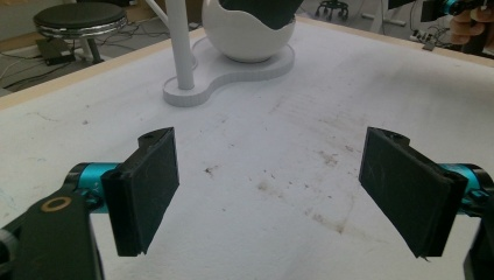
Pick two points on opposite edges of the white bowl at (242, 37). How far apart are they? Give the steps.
Real span ≈ 11.9 cm
Edge pixels: (203, 25), (285, 44)
Span in the image = √((285 - 203)² + (44 - 25)²) = 84 px
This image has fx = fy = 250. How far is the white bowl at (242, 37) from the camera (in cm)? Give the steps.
Distance from the camera = focal length × real span / span in the image = 250 × 11.9 / 84 = 35.4 cm
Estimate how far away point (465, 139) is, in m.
0.286
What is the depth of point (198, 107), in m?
0.309
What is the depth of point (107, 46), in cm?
205.7
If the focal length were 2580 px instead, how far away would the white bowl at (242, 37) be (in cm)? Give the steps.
Distance from the camera = focal length × real span / span in the image = 2580 × 11.9 / 84 = 365.5 cm
